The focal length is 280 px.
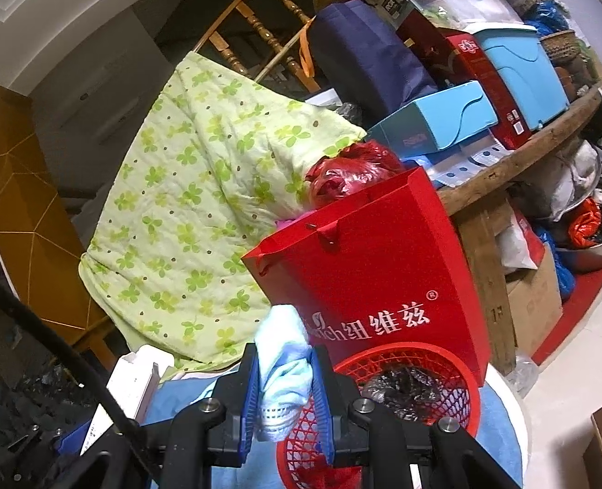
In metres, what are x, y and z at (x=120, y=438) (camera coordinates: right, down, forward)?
(-0.051, 0.054, 0.054)

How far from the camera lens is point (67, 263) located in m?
1.108

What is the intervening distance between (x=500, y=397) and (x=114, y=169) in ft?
14.954

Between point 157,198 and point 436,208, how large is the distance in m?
1.240

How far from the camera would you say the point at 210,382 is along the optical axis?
87.9 cm

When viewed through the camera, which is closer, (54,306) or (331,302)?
(331,302)

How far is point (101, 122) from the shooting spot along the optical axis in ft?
8.276

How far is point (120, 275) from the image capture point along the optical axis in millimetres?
1189

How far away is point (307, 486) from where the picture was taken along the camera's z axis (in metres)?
0.209

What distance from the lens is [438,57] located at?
534 mm

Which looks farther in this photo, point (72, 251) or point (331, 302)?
point (72, 251)

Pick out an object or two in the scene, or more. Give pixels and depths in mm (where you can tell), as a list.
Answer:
- wooden table (522, 158)
- crumpled light blue face mask (285, 365): 107 mm
- red plastic bag (350, 170): 523 mm

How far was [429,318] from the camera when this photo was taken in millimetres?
323

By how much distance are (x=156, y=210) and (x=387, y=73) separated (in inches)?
44.02

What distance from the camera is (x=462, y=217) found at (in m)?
0.510

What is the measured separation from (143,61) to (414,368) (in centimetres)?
343.1

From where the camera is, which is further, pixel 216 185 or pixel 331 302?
pixel 216 185

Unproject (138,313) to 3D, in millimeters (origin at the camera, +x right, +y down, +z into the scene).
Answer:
(-760, 307, 1137)
